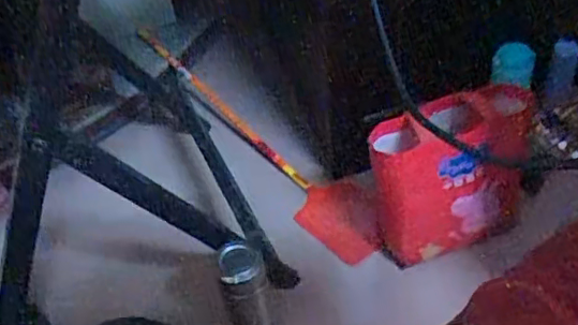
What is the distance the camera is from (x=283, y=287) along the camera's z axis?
3.330ft

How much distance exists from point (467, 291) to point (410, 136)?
0.974 ft

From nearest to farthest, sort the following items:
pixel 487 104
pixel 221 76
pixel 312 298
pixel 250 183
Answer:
pixel 487 104 → pixel 312 298 → pixel 221 76 → pixel 250 183

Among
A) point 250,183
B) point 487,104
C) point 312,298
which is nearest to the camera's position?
point 487,104

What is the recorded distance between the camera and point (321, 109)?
3.558 feet

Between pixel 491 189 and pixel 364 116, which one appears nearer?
pixel 491 189

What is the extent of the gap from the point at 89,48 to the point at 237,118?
0.286 m

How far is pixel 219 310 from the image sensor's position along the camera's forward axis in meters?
0.994

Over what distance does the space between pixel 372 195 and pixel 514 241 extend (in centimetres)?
23.6

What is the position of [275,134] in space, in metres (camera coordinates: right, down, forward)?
(-0.025, -0.051, 1.171)

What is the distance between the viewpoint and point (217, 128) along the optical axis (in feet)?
4.050

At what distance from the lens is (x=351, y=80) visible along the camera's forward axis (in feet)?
3.313

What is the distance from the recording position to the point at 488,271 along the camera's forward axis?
103.1 centimetres

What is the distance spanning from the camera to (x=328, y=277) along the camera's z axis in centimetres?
103.5

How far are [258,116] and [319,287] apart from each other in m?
0.321

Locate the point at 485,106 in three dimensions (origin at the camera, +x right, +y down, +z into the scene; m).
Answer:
(0.278, -0.079, 0.914)

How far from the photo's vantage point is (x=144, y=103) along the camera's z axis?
4.157 feet

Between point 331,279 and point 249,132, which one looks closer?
point 331,279

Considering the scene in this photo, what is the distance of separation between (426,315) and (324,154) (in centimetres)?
34.5

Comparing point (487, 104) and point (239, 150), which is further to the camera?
point (239, 150)

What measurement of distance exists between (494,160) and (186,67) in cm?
62.5

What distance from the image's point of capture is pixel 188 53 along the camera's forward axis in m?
1.203

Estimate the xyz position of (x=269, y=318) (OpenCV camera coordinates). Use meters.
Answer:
(-0.030, 0.241, 0.999)
